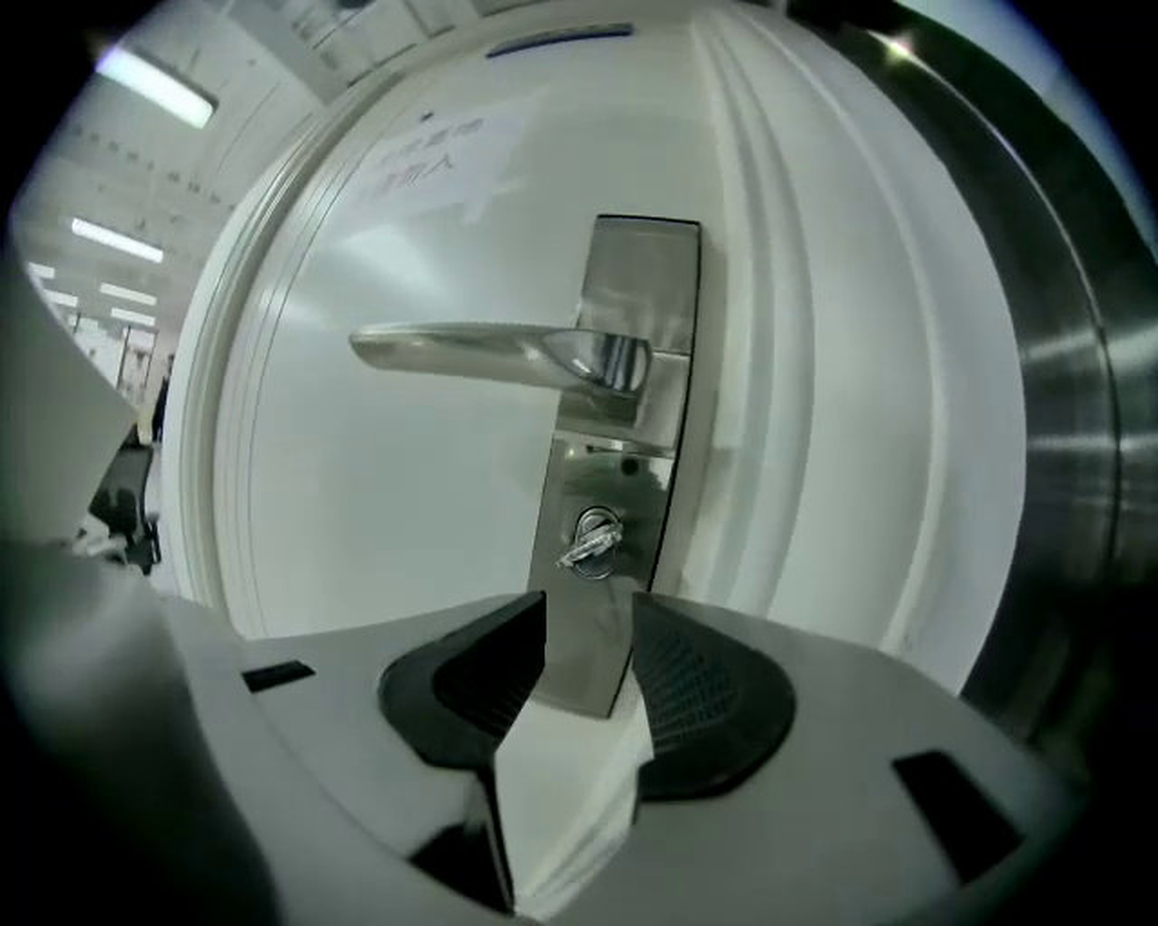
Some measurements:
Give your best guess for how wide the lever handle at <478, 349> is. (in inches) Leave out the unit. 0.8
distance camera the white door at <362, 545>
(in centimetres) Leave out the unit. 18.1
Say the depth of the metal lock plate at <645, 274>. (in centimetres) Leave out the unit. 13.9
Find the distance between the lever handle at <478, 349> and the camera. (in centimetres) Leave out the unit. 9.1
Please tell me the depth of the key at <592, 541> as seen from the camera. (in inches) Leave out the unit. 5.4
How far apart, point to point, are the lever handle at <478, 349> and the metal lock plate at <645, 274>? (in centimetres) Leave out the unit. 11.2
